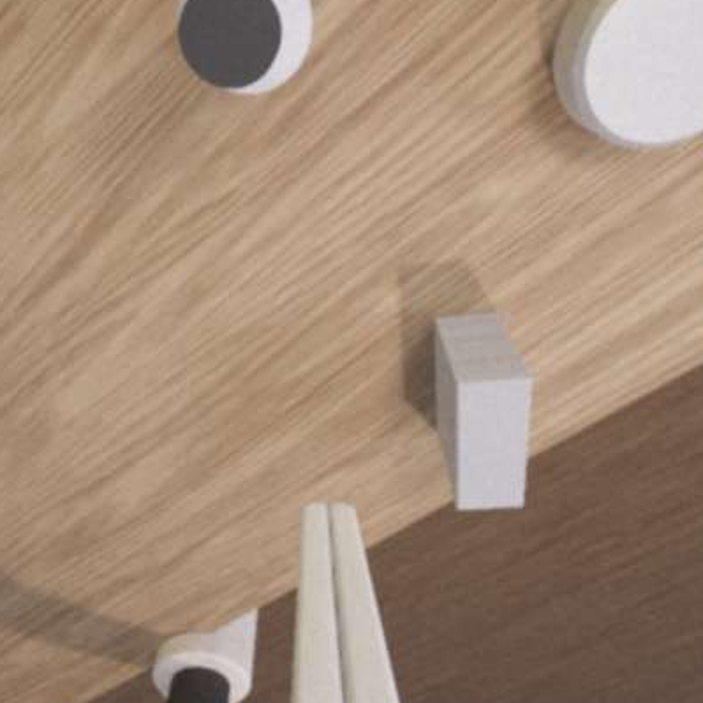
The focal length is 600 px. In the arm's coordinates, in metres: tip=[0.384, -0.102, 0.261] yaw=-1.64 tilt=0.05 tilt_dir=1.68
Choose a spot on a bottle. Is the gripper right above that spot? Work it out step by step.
Bottle: pixel (245, 20)
Where the gripper would land: (320, 160)
Offset right in the picture ~ -0.027 m
Offset up in the picture ~ 0.080 m
Picture right, in the arm's axes = (cos(yaw), sin(yaw)) = (cos(-1.64), sin(-1.64)) = (-0.069, -0.998)
Picture up, in the arm's axes = (-sin(yaw), cos(yaw)) = (0.998, -0.069)
Move = offset right * picture right + offset up * picture up = -0.027 * (-0.069, -0.998) + 0.080 * (0.998, -0.069) = (0.082, 0.021) m
Goal = tip + move = (0.384, -0.102) + (0.082, 0.021) = (0.466, -0.081) m
Length of the move = sqrt(0.082**2 + 0.021**2) = 0.085 m
Lined up (within 0.02 m)? 0.085 >= 0.02, so no
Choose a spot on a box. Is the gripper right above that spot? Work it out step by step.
Box: pixel (481, 411)
Where the gripper would land: (320, 160)
Offset right in the picture ~ 0.092 m
Offset up in the picture ~ -0.115 m
Picture right, in the arm's axes = (cos(yaw), sin(yaw)) = (cos(-1.64), sin(-1.64)) = (-0.069, -0.998)
Picture up, in the arm's axes = (-sin(yaw), cos(yaw)) = (0.998, -0.069)
Move = offset right * picture right + offset up * picture up = 0.092 * (-0.069, -0.998) + (-0.115) * (0.998, -0.069) = (-0.121, -0.084) m
Goal = tip + move = (0.384, -0.102) + (-0.121, -0.084) = (0.263, -0.186) m
Length of the move = sqrt((-0.121)**2 + (-0.084)**2) = 0.147 m
Lined up (within 0.02 m)? 0.147 >= 0.02, so no
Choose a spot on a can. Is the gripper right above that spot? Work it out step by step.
Can: pixel (663, 46)
Where the gripper would land: (320, 160)
Offset right in the picture ~ 0.149 m
Offset up in the picture ~ 0.066 m
Picture right, in the arm's axes = (cos(yaw), sin(yaw)) = (cos(-1.64), sin(-1.64)) = (-0.069, -0.998)
Picture up, in the arm's axes = (-sin(yaw), cos(yaw)) = (0.998, -0.069)
Move = offset right * picture right + offset up * picture up = 0.149 * (-0.069, -0.998) + 0.066 * (0.998, -0.069) = (0.056, -0.153) m
Goal = tip + move = (0.384, -0.102) + (0.056, -0.153) = (0.440, -0.255) m
Length of the move = sqrt(0.056**2 + (-0.153)**2) = 0.163 m
Lined up (within 0.02 m)? 0.163 >= 0.02, so no
